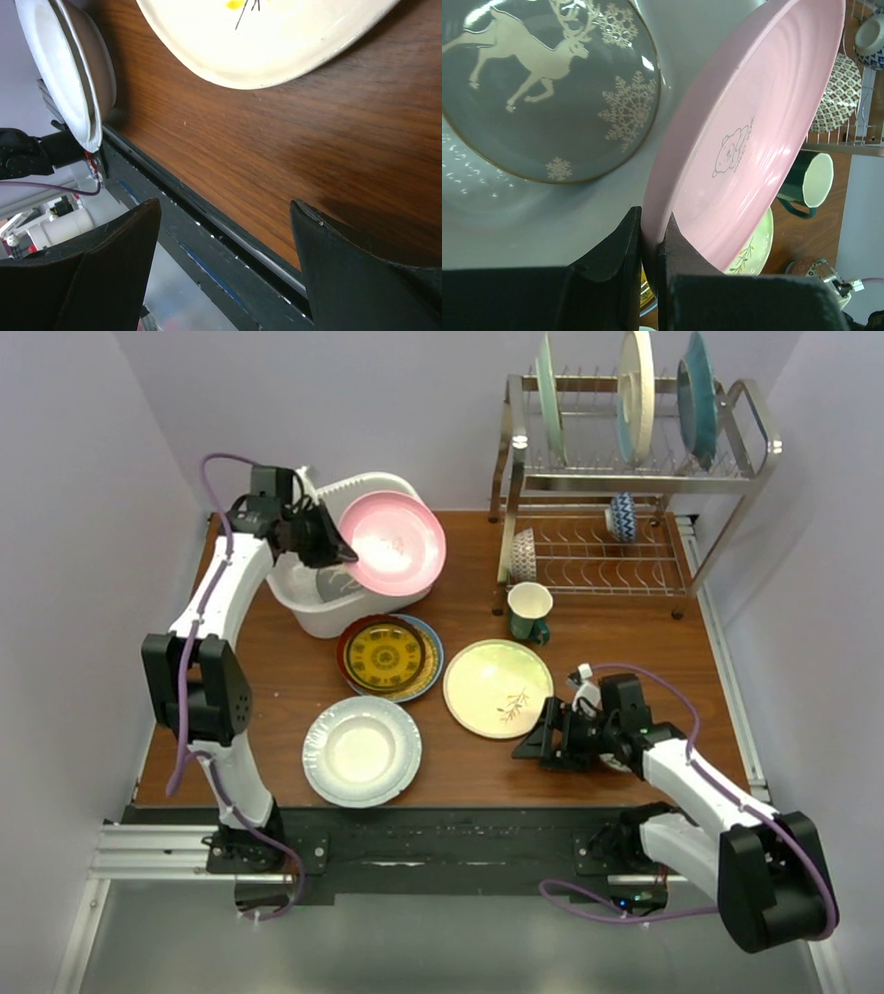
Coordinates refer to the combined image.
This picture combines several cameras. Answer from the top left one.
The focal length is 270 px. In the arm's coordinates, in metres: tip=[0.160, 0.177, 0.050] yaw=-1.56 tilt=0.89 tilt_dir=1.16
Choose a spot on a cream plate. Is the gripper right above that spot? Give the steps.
Cream plate: at (276, 33)
Where the gripper would land: (272, 175)
Error right in the picture ≈ 0.003 m
Error up in the picture ≈ 0.082 m
Picture right, in the arm's axes = (cos(yaw), sin(yaw)) = (cos(-1.56), sin(-1.56)) = (0.011, -1.000)
Picture up, in the arm's axes = (-sin(yaw), cos(yaw)) = (1.000, 0.011)
Move = error right * picture right + error up * picture up = 0.003 * (0.011, -1.000) + 0.082 * (1.000, 0.011) = (0.082, -0.002) m
Goal = tip + move = (0.160, 0.177) + (0.082, -0.002) = (0.242, 0.175) m
Distance to move = sqrt(0.082^2 + (-0.002)^2) = 0.082 m
Lined up (within 0.02 m)? 0.082 >= 0.02, so no
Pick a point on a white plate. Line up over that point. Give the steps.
White plate: at (62, 62)
Where the gripper would land: (272, 175)
Error right in the picture ≈ -0.307 m
Error up in the picture ≈ 0.033 m
Picture right, in the arm's axes = (cos(yaw), sin(yaw)) = (cos(-1.56), sin(-1.56)) = (0.011, -1.000)
Picture up, in the arm's axes = (-sin(yaw), cos(yaw)) = (1.000, 0.011)
Move = error right * picture right + error up * picture up = -0.307 * (0.011, -1.000) + 0.033 * (1.000, 0.011) = (0.030, 0.307) m
Goal = tip + move = (0.160, 0.177) + (0.030, 0.307) = (0.190, 0.484) m
Distance to move = sqrt(0.030^2 + 0.307^2) = 0.308 m
Already lined up (within 0.02 m)? 0.308 >= 0.02, so no
